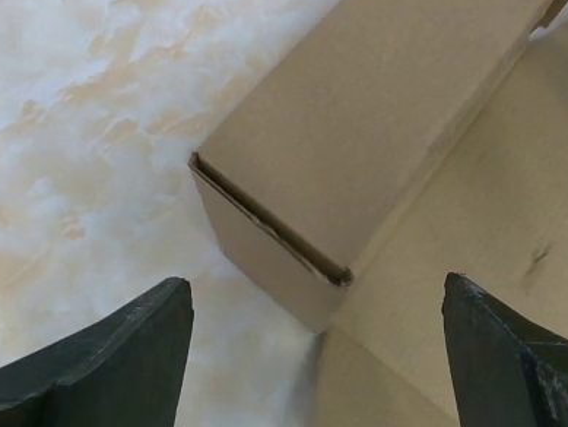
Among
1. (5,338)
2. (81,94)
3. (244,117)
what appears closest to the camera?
(244,117)

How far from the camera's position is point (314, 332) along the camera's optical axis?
228 mm

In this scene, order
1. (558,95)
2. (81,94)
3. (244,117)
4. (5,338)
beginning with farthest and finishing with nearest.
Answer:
(558,95)
(81,94)
(5,338)
(244,117)

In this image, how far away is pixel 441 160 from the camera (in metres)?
0.254

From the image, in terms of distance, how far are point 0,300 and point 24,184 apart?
0.044 m

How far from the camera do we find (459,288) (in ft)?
0.438

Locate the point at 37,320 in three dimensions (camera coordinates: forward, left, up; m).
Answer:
(0.214, 0.091, -0.040)

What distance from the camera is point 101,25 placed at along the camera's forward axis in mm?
243

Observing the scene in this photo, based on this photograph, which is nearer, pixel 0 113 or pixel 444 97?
pixel 444 97

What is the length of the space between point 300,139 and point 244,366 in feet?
0.357

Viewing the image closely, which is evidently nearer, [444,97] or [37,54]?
[444,97]

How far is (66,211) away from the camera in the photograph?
22.4cm

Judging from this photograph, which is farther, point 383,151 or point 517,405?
point 383,151

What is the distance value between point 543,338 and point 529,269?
0.163 meters

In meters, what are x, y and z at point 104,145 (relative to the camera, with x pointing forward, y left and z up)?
(0.232, 0.072, 0.027)

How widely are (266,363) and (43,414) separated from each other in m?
0.156

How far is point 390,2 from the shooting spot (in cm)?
16.1

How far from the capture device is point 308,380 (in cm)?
22.4

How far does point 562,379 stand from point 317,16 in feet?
0.707

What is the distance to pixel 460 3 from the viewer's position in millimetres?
162

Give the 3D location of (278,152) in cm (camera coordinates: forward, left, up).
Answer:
(14.7, 0.1, 1.6)

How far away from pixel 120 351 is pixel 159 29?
0.181 metres

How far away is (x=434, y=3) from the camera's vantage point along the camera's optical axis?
162mm
